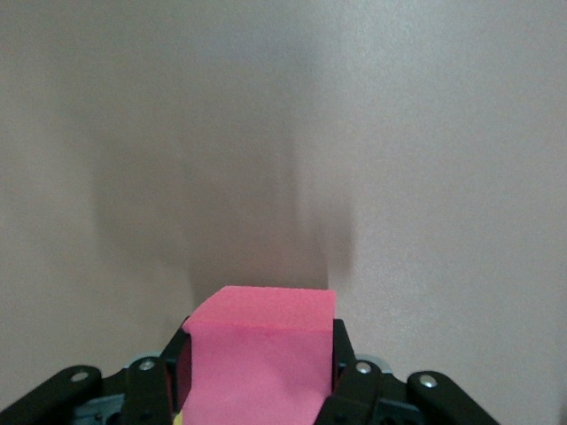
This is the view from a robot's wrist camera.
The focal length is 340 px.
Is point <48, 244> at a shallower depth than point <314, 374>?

No

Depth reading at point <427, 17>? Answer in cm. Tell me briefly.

Point <427, 17> appears at a camera distance of 17.8 cm.

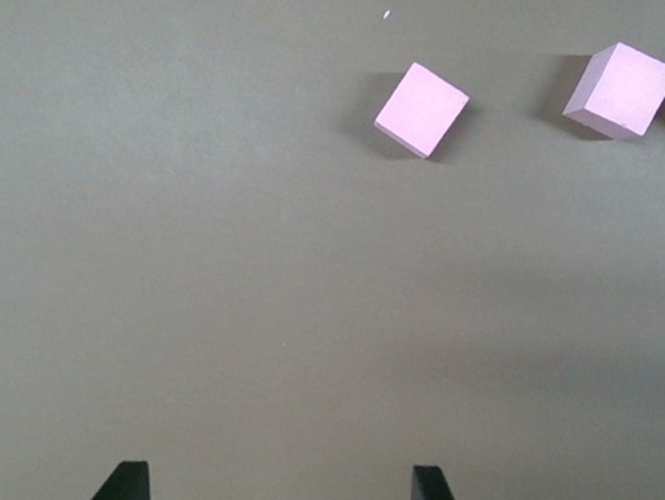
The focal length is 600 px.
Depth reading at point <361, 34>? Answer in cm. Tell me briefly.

Point <361, 34> appears at a camera distance of 60.7 cm.

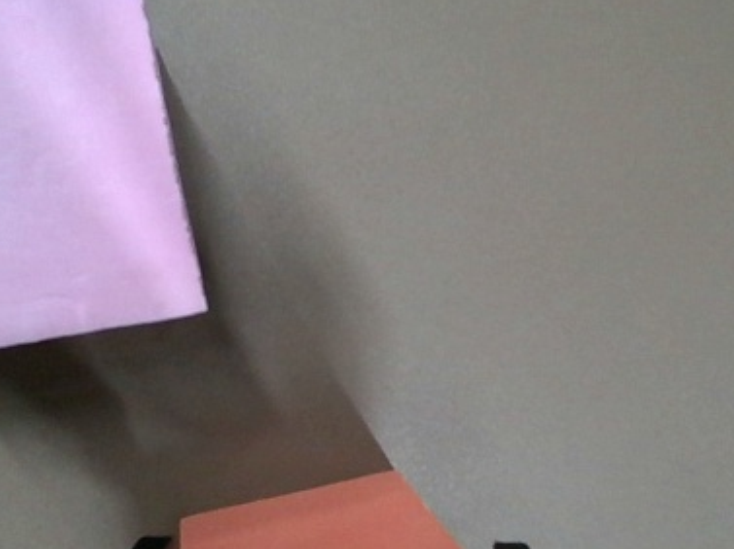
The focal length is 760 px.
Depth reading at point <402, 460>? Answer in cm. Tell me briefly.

Point <402, 460> appears at a camera distance of 20.9 cm.

